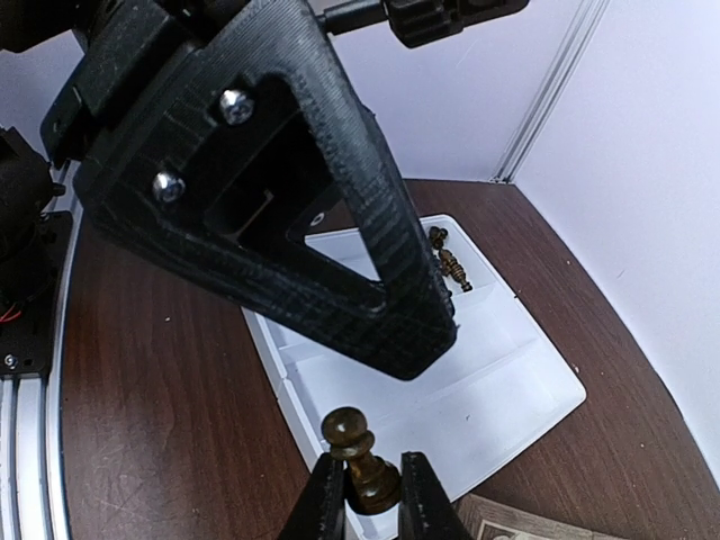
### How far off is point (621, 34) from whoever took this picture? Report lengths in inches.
around 17.8 in

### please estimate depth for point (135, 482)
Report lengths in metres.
around 0.209 m

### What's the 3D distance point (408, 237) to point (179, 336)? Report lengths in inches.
around 11.6 in

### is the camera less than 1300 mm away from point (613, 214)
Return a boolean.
true

